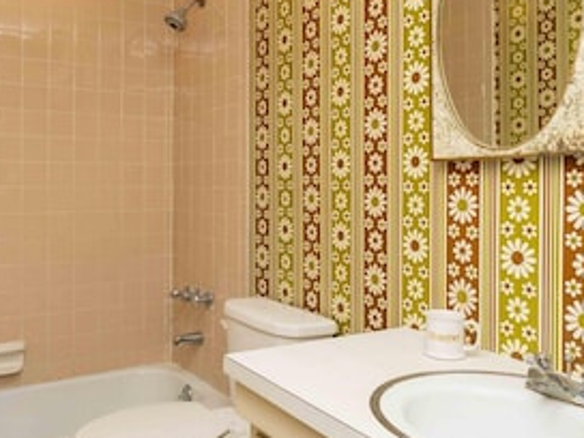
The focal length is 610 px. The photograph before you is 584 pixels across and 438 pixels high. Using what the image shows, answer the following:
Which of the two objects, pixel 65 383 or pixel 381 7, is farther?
pixel 65 383

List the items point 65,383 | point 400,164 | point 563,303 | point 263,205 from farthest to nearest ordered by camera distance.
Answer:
point 65,383
point 263,205
point 400,164
point 563,303

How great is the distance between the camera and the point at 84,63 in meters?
2.46

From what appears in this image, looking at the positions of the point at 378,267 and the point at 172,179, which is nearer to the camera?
the point at 378,267

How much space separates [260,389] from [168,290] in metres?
1.64

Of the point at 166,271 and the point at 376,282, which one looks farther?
the point at 166,271

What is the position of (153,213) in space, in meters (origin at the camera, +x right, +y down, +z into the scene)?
(-0.63, -0.03, 2.67)

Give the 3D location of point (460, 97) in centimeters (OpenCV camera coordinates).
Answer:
(37, -27, 136)

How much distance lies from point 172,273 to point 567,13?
1.98 metres

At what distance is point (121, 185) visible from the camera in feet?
8.49

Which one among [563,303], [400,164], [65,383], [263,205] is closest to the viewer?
[563,303]

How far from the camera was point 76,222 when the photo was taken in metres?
2.49

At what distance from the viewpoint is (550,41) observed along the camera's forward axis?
1.19 m

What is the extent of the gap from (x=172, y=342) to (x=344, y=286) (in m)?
1.22

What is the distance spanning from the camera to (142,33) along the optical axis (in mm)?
2598

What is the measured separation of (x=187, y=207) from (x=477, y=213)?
149 centimetres

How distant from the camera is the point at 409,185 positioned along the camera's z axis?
1.52 meters

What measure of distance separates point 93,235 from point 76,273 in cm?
18

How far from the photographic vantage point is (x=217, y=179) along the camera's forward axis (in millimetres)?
2340

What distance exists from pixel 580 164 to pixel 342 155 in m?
0.69

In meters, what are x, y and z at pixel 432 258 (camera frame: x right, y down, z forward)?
(0.33, 0.09, 1.47)

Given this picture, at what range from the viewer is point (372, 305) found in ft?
5.41

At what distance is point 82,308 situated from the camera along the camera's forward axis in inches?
99.3
